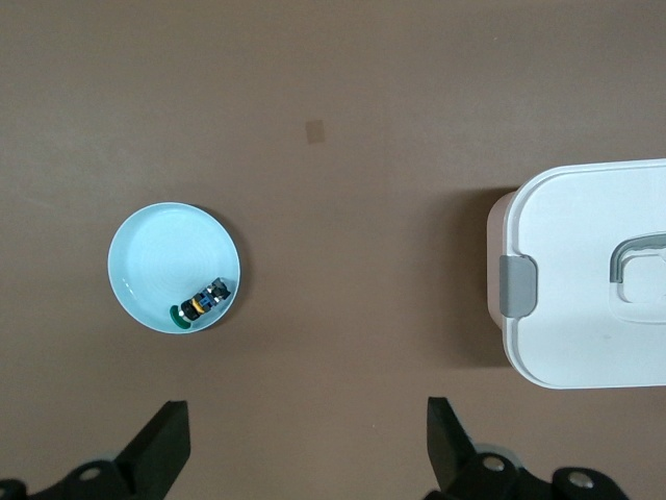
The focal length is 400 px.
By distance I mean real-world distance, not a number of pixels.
The spot at (x=204, y=372) is how far from the spot at (x=114, y=382)? Answer in a sentence.
=> From the spot at (x=114, y=382) to the spot at (x=204, y=372) it is 13.7 centimeters.
Let me know the depth of the spot at (x=114, y=382). Tell me briefly.
=> The depth of the spot at (x=114, y=382) is 59.7 centimeters.
Tell me if the spot at (x=261, y=226) is beyond 100 centimeters from the camera. True or false?
=> false
I'm trying to figure out how much farther back the spot at (x=341, y=439) is than the spot at (x=630, y=296). Any idea? Answer in a sentence.
=> The depth gap between the spot at (x=630, y=296) and the farther spot at (x=341, y=439) is 19.1 centimeters.
